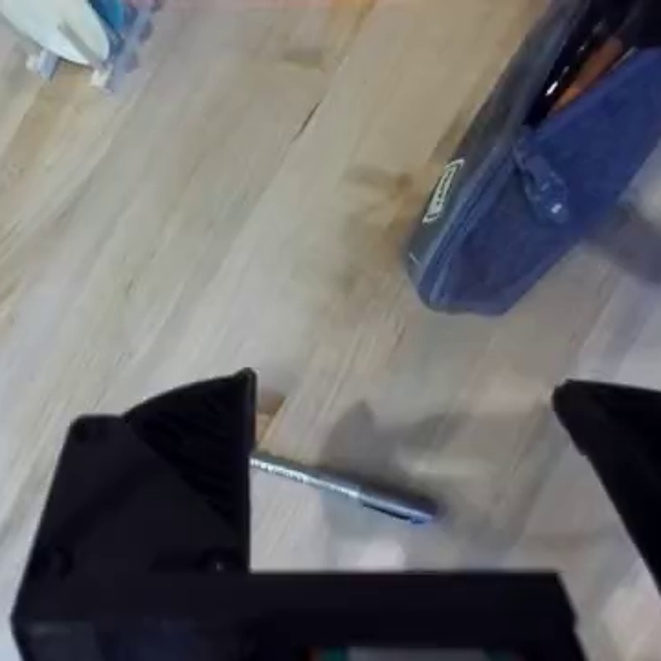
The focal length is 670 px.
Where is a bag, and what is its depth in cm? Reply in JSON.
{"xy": [537, 180], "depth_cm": 33.6}
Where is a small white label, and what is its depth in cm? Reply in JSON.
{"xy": [454, 166], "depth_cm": 36.5}
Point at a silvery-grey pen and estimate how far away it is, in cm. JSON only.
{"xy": [401, 505], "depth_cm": 39.4}
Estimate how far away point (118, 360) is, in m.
0.480
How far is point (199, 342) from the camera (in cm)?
46.3
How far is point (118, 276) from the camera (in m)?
0.494
